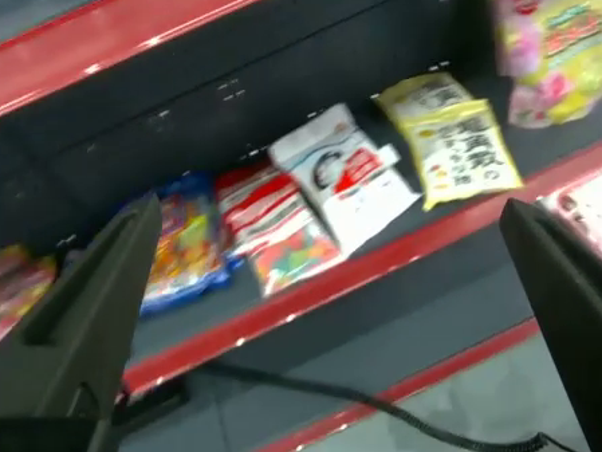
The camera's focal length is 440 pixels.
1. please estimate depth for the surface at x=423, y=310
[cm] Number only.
96.4
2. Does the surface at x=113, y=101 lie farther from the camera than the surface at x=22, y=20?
yes
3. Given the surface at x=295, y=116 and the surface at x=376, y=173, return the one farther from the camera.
surface at x=295, y=116
